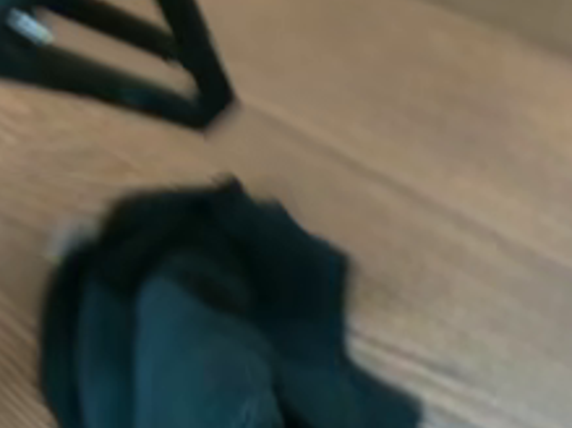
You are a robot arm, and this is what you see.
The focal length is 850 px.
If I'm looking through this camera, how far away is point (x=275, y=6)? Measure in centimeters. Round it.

67 centimeters

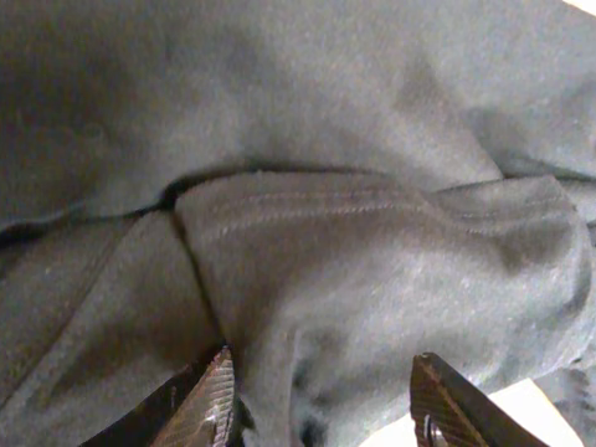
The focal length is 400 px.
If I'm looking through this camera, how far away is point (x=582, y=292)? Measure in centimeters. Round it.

15 centimeters

